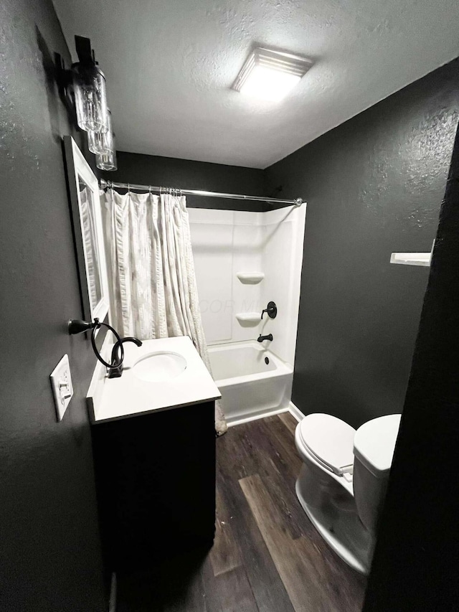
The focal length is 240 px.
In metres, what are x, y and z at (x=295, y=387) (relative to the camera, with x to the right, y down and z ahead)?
(0.62, 0.76, 2.22)

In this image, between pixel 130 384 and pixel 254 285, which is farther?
pixel 254 285

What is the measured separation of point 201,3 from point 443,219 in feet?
3.56

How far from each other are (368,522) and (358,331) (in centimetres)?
96

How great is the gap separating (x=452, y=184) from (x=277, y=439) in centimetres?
205

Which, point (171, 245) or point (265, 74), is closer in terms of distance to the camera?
point (265, 74)

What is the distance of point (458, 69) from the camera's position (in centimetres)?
100

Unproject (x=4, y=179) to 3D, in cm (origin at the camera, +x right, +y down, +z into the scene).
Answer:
(-40, -22, 42)

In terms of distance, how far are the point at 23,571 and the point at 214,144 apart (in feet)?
7.57

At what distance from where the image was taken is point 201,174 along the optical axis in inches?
90.4

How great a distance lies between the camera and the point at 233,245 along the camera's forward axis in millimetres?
2562

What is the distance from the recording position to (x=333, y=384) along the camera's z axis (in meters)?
1.78

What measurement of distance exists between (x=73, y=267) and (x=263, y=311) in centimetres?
204

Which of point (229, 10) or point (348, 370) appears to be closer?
point (229, 10)

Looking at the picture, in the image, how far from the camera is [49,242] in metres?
0.61

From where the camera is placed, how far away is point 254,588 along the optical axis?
1088 millimetres

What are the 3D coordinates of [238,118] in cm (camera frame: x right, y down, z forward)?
(6, -120, 151)

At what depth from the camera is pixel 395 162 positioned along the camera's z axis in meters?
1.27

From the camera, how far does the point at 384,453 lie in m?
0.92

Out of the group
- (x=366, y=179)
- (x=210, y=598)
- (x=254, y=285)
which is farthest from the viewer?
(x=254, y=285)

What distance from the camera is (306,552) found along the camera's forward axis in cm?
122

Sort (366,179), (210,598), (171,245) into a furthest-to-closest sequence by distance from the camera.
(171,245)
(366,179)
(210,598)

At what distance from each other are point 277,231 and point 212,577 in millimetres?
2440
